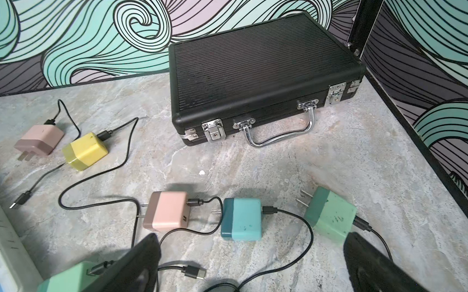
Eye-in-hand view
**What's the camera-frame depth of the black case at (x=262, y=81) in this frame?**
274 mm.

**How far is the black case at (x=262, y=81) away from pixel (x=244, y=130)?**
74 mm.

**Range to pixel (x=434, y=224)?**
199 mm.

